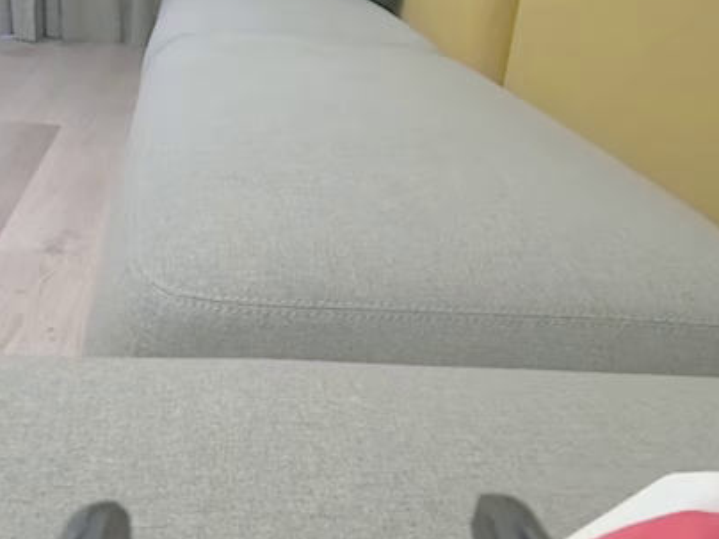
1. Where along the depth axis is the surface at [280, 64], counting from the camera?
The surface at [280, 64] sits 123.4 centimeters from the camera.
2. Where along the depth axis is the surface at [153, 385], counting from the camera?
The surface at [153, 385] sits 38.9 centimeters from the camera.
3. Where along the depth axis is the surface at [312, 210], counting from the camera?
The surface at [312, 210] sits 68.2 centimeters from the camera.
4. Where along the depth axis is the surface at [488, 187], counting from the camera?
The surface at [488, 187] sits 76.8 centimeters from the camera.
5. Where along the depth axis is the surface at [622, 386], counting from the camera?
The surface at [622, 386] sits 44.5 centimeters from the camera.
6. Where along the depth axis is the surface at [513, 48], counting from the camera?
The surface at [513, 48] sits 162.0 centimeters from the camera.
